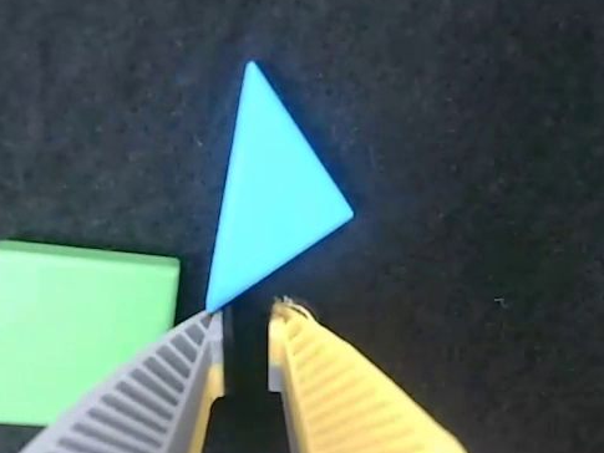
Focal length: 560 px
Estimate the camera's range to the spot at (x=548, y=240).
About 12.6 cm
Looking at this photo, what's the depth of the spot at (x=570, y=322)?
About 13.1 cm
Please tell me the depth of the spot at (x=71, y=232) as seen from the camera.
About 10.9 cm
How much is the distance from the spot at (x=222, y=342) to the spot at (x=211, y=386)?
About 0.8 cm
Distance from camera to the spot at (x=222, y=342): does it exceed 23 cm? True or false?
False
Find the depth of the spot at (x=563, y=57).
About 11.7 cm
